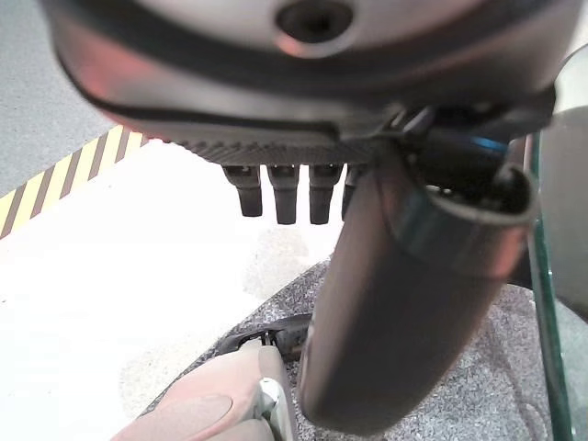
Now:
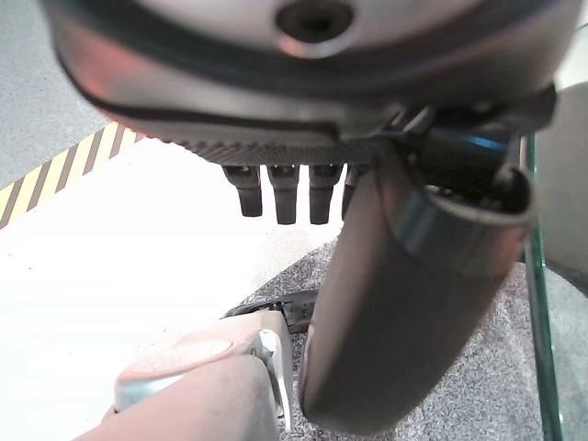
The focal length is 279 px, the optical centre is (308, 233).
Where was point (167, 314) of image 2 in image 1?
[153, 346]
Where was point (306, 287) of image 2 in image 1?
[299, 310]
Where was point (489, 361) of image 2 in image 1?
[488, 381]
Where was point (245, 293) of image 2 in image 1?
[236, 320]
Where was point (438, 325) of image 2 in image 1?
on the gripper
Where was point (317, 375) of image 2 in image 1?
on the gripper
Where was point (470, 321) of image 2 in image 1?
on the gripper
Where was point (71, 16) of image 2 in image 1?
on the gripper
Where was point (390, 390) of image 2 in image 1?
on the gripper
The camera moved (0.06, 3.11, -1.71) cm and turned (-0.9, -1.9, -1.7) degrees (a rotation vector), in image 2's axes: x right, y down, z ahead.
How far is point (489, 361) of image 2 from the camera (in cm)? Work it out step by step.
Match in image 1: (488, 381)
Lens distortion: small
Without the rotation = (488, 381) rotated by (0.9, 1.9, 1.7) degrees = (495, 384)
Disparity in y = 384 - 361 = 23 px
Pixels from centre = 384 - 233 = 151 px
Depth = (focal length × move down - pixels from centre × move ahead) / disparity = (279 × 3.11 - 151 × (-1.71)) / 23 = (867.69 - (-258.21)) / 23 = 1125.9 / 23 = 49.0 cm
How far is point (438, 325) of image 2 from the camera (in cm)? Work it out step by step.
Match in image 1: it moves with the camera, so can't triangulate
Depth ≈ 6.2 cm
